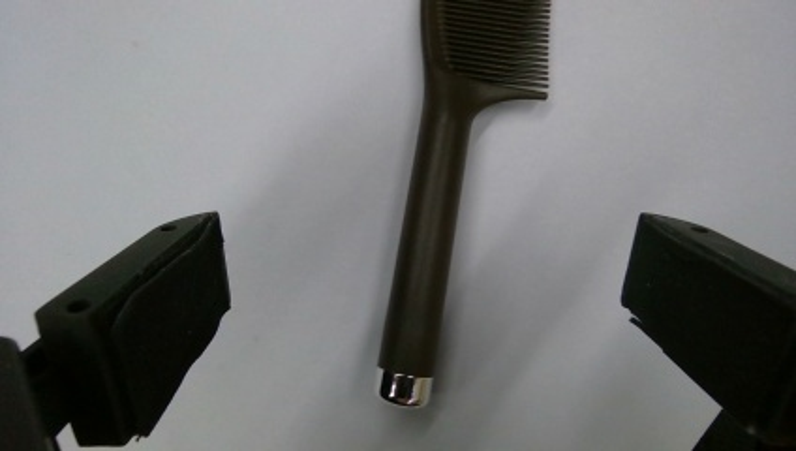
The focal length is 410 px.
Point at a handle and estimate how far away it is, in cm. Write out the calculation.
Pixel: (413, 324)
Opposite edges: (400, 402), (448, 103)
Apparent size = √((448 − 400)² + (402 − 103)²) = 303 px
Real size ≈ 10.3 cm
Depth = focal length × real size / apparent size = 410 × 10.3 / 303 = 13.9 cm
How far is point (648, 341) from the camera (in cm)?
14.1
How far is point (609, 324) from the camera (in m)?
0.143
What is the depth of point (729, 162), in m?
0.146
